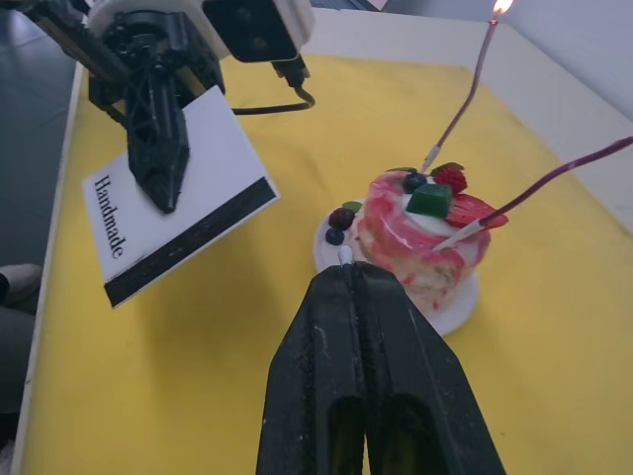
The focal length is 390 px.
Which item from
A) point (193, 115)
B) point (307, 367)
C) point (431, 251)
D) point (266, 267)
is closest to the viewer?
point (307, 367)

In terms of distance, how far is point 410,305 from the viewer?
0.074m

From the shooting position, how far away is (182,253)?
15.6 centimetres

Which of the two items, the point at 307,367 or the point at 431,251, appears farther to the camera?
the point at 431,251

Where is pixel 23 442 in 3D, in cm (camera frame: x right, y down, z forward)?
(-14.1, 10.0, 18.2)

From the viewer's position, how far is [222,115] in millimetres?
179

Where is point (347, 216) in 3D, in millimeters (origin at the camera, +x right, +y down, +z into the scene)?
(23, -13, 285)

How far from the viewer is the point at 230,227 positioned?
0.503ft

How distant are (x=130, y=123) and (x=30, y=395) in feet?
0.488

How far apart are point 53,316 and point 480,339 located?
275 mm

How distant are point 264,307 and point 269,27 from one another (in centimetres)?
16.4

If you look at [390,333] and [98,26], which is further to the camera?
[98,26]

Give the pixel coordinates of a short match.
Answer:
(342, 252)

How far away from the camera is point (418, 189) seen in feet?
0.736

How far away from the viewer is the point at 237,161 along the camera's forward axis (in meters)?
0.165

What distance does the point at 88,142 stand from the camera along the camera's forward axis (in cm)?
32.5

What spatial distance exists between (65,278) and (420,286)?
0.221 m

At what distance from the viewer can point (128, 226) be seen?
0.562 ft
